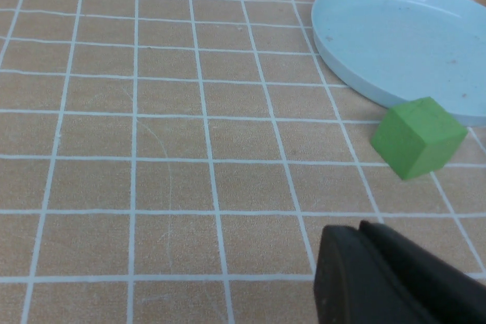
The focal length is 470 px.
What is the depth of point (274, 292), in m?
0.22
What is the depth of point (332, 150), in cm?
29.7
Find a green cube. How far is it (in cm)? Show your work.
Location: (417, 137)
Opposite edges: (390, 167), (442, 107)
Size in pixels = sqrt((442 - 390)^2 + (167 - 107)^2) = 79 px
Physical size: about 4.6 cm
Distance = focal length * physical size / size in pixels = 470 * 4.6 / 79 = 27.4 cm
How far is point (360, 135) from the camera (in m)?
0.31
